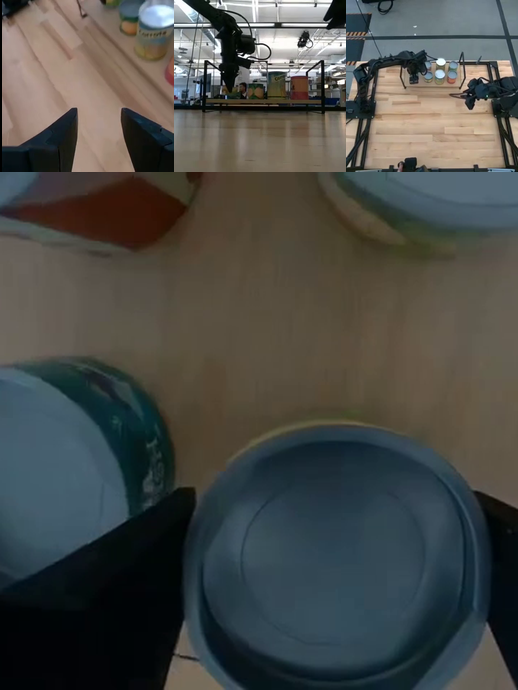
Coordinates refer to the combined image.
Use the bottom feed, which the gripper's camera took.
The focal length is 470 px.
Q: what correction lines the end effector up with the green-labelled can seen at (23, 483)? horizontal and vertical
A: 8.1 centimeters to the left, then 0.3 centimeters up
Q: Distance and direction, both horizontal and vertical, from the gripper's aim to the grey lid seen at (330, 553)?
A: 0.3 centimeters to the left, then 0.4 centimeters down
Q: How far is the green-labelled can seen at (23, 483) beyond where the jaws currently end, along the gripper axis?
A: 1.1 centimeters
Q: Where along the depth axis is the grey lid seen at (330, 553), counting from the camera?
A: 10.2 centimeters
